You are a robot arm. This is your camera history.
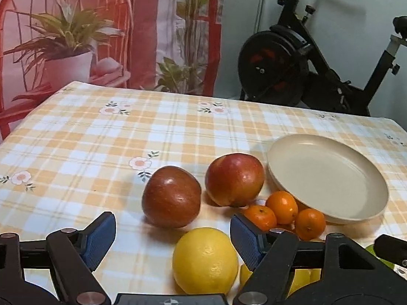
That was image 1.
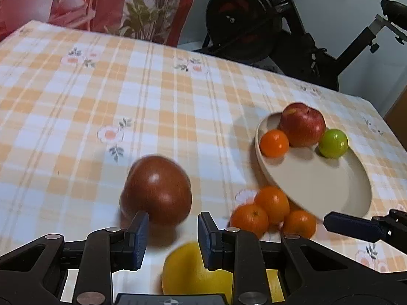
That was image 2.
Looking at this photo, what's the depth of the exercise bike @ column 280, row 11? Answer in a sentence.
That's 1125 mm.
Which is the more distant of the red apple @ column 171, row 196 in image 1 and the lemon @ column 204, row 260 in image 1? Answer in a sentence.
The red apple is more distant.
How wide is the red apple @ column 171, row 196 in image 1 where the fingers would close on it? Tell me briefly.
56 mm or so.
